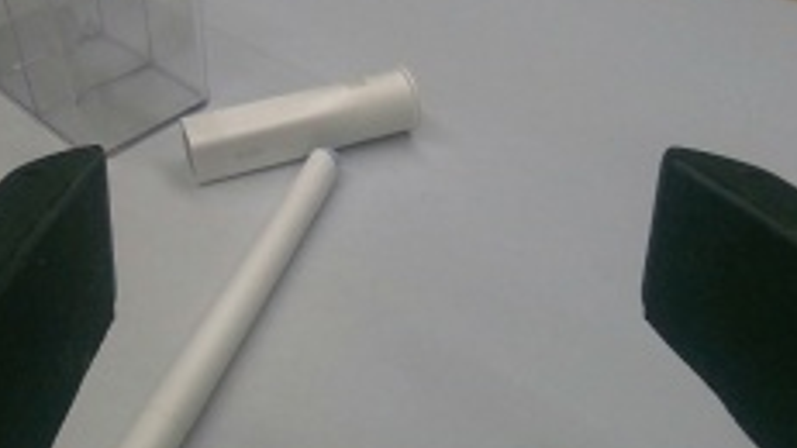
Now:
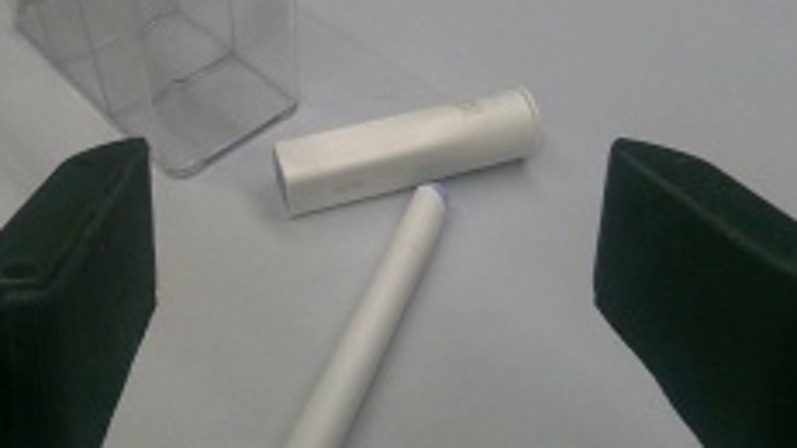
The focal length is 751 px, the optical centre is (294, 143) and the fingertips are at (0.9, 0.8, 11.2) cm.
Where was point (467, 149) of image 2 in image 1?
[354, 118]
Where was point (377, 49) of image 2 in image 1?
[282, 58]
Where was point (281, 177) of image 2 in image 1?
[188, 147]
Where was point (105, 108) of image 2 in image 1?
[32, 110]
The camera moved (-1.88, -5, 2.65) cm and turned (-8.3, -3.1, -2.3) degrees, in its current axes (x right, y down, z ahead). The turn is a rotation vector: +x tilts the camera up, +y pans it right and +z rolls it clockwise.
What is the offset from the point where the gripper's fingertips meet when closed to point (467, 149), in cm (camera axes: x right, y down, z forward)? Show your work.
Match in image 1: (354, 118)
Lens distortion: small
Corrected for the turn = (354, 118) rotated by (8.3, 3.1, 2.3) degrees = (400, 11)
Parallax in y = 11 - 149 = -138 px
Pixels from centre = 11 - 143 = -132 px
Depth = (focal length · move down - pixels from centre · move ahead) / parallax = (751 · (-5) - (-132) · 2.65) / (-138) = (-3755 - (-349.8)) / (-138) = -3405.2 / (-138) = 24.7 cm
Right of the camera = (x - centre x) · depth / focal length = (467 - 294) · 24.7 / 751 = 5.7 cm
Down from the camera = (y - centre y) · depth / focal length = (149 - 143) · 24.7 / 751 = 0.2 cm
Offset = (right, down, depth) - fingertips = (5.7, 0.2, 24.7) - (0.9, 0.8, 11.2) = (4.8, -0.6, 13.5) cm
If I closed now, would that point be between the fingertips? no
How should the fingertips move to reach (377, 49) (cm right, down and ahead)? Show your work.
Match in image 1: (282, 58)
Lens distortion: small
Corrected for the turn = (282, 58) rotated by (8.3, 3.1, 2.3) degrees = (329, -55)
Parallax in y = -55 - 49 = -104 px
Pixels from centre = -55 - 143 = -198 px
Depth = (focal length · move down - pixels from centre · move ahead) / parallax = (751 · (-5) - (-198) · 2.65) / (-104) = (-3755 - (-524.7)) / (-104) = -3230.3 / (-104) = 31.1 cm
Right of the camera = (x - centre x) · depth / focal length = (377 - 294) · 31.1 / 751 = 3.4 cm
Down from the camera = (y - centre y) · depth / focal length = (49 - 143) · 31.1 / 751 = -3.9 cm
Offset = (right, down, depth) - fingertips = (3.4, -3.9, 31.1) - (0.9, 0.8, 11.2) = (2.5, -4.7, 19.9) cm
If I closed now, would that point be between the fingertips? no
